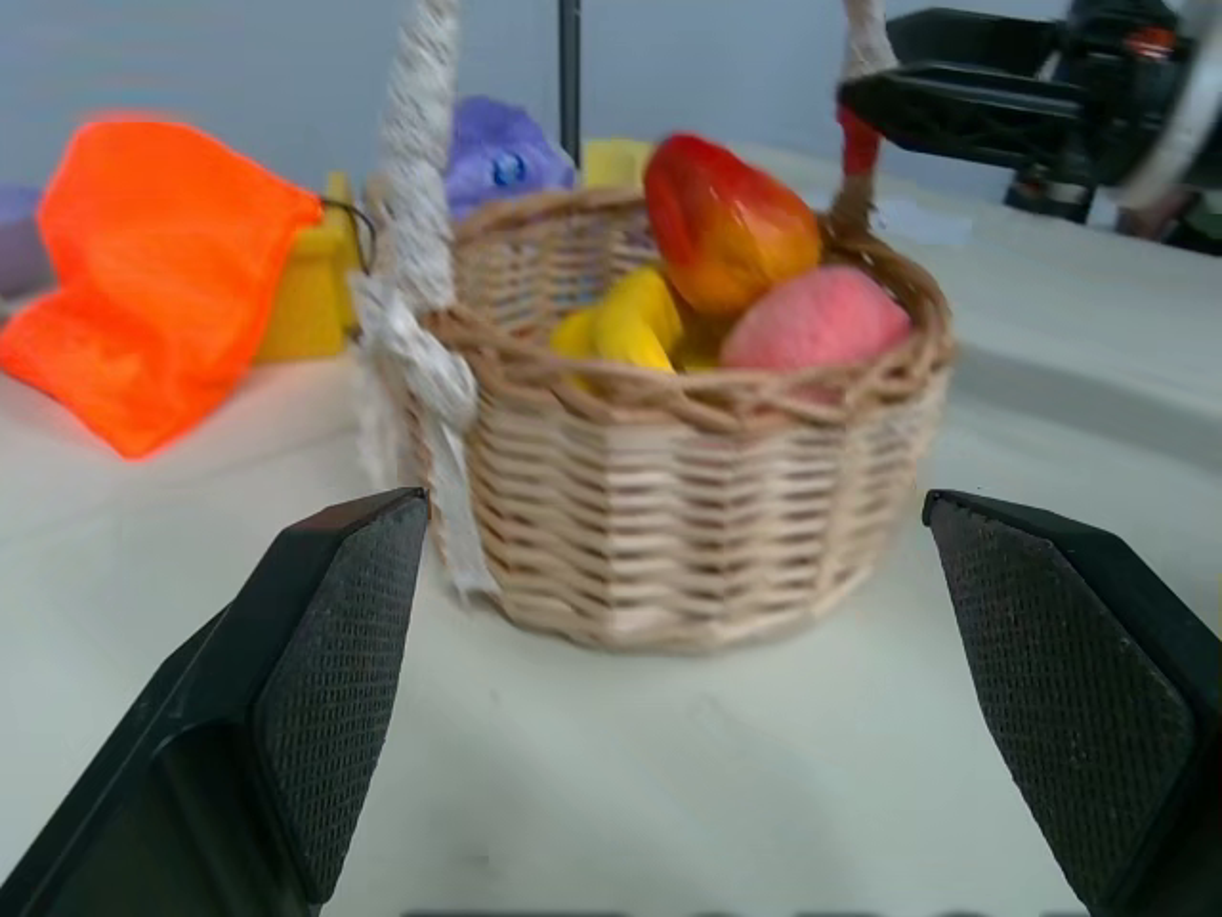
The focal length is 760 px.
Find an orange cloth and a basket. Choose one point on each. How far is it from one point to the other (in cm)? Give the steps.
Orange cloth: pixel (167, 230), depth: about 36.8 cm
Basket: pixel (701, 511), depth: about 22.0 cm
Difference across the image: about 27.5 cm
Depth difference = 36.8 - 22.0 = 14.8 cm
Distance = sqrt(difference across the image^2 + depth difference^2) = sqrt(27.5^2 + 14.8^2) = 31.2 cm
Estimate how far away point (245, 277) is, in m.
0.372
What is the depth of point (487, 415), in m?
0.208
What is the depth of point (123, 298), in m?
0.342
